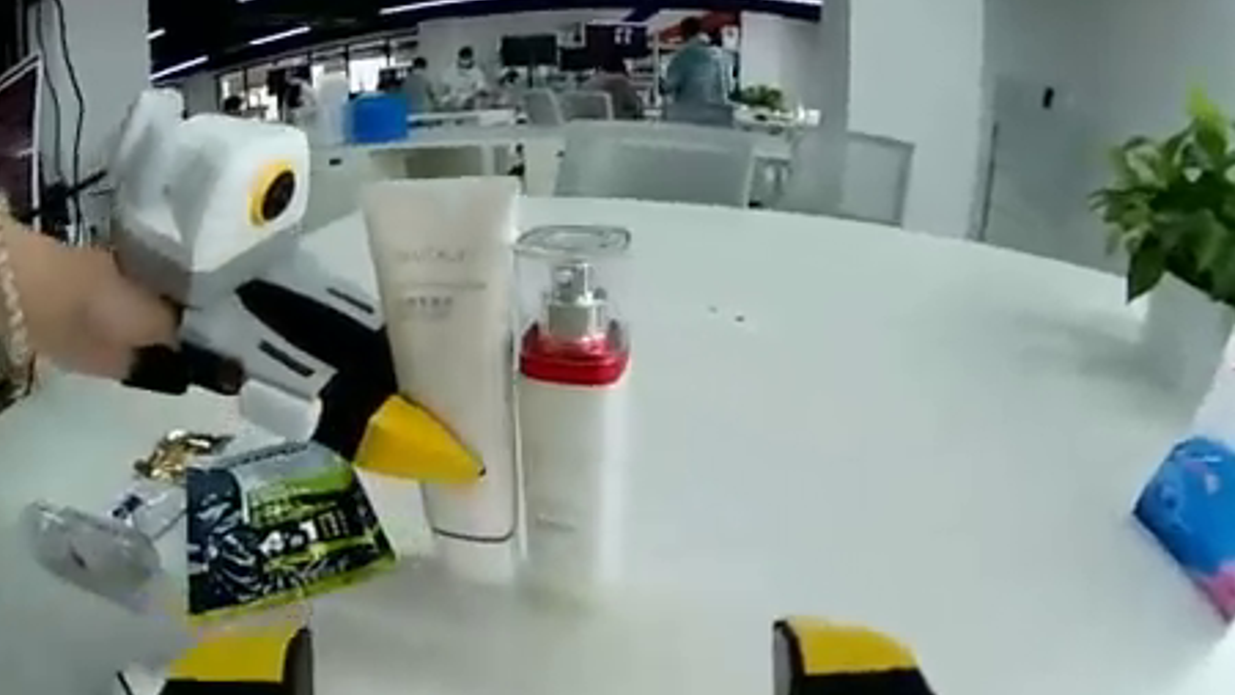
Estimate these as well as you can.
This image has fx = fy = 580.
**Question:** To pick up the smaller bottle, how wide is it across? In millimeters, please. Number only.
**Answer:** 39

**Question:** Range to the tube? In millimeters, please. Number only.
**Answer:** 198

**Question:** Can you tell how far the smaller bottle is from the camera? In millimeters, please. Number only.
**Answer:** 201

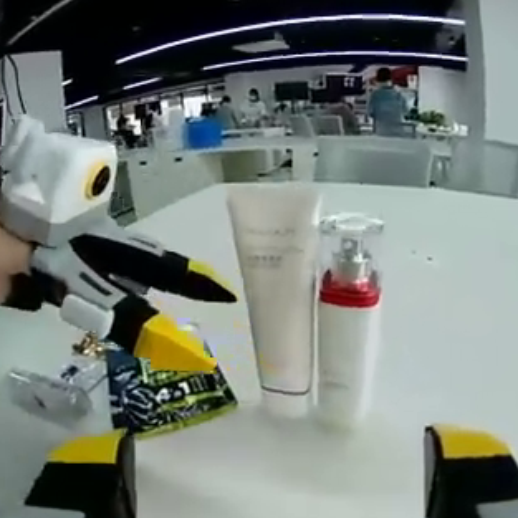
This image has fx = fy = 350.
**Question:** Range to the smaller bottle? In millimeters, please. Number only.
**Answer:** 210

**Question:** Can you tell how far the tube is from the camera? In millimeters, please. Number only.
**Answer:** 210

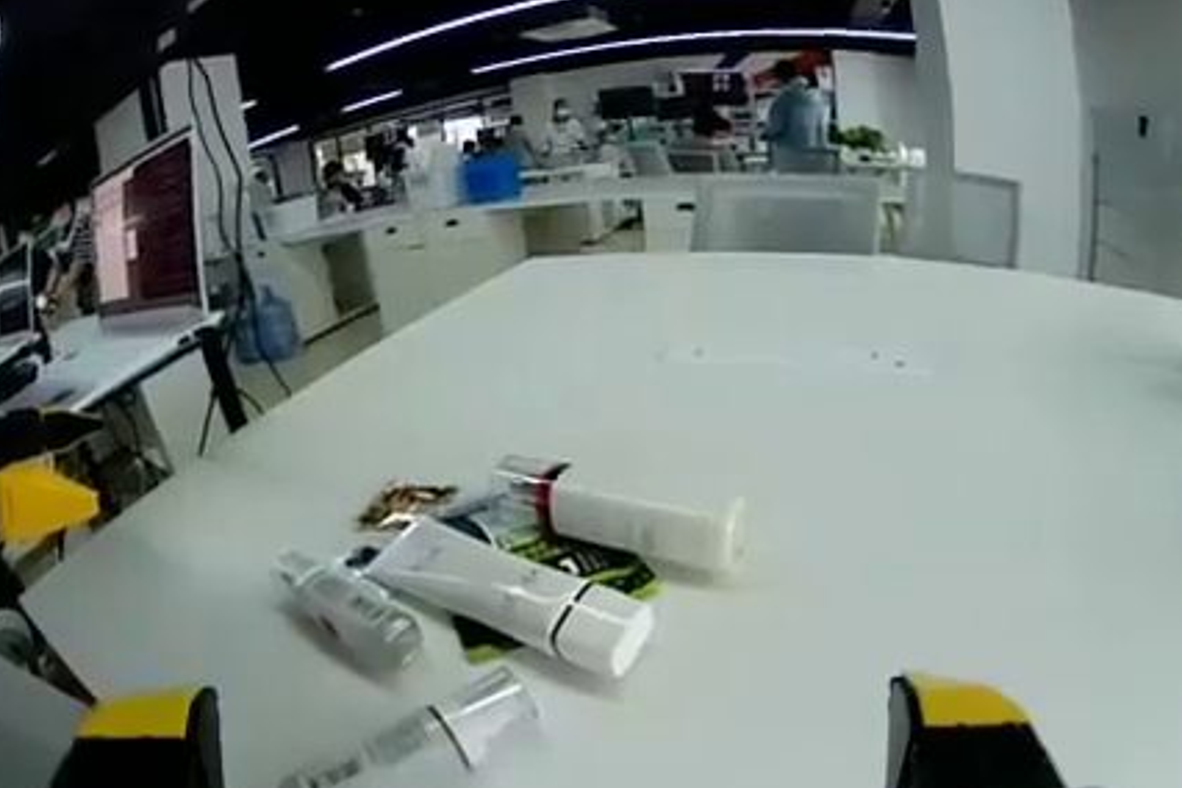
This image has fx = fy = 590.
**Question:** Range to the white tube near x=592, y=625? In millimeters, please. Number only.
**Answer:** 270

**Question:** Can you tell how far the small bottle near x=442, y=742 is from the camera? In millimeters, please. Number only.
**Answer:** 220

